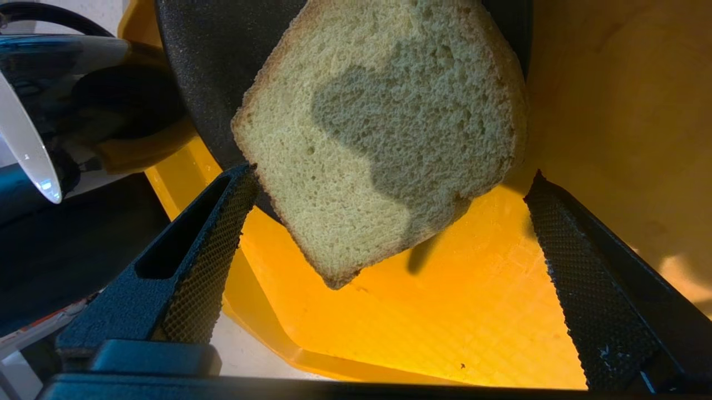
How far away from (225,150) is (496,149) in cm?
16.8

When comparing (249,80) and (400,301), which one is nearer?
(249,80)

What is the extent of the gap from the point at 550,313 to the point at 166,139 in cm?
24.3

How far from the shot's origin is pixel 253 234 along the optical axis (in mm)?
287

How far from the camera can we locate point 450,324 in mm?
195

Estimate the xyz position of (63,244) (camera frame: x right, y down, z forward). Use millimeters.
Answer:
(-227, 33, 271)

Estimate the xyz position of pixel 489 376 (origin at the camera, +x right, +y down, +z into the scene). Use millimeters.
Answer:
(71, 96, 195)

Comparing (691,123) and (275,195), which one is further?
(275,195)

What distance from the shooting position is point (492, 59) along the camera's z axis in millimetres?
101

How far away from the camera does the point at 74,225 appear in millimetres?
275

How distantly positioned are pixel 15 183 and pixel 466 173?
0.331 m

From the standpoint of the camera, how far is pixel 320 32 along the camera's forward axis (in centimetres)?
13.9

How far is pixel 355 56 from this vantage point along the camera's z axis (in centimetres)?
13.1

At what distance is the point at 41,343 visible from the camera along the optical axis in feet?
2.677

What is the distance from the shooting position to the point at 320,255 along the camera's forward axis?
18.2 cm

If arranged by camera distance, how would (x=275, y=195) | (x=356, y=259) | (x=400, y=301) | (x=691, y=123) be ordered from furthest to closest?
(x=400, y=301), (x=275, y=195), (x=356, y=259), (x=691, y=123)

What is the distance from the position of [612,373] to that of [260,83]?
0.168 m

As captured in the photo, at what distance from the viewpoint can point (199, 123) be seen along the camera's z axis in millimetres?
225

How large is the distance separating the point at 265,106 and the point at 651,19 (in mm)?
147

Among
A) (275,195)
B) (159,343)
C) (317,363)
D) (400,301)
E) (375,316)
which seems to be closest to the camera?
(159,343)

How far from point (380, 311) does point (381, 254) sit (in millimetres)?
87

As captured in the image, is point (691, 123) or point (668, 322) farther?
point (691, 123)

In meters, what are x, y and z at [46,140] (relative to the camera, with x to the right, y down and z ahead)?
(-0.155, -0.030, 0.175)
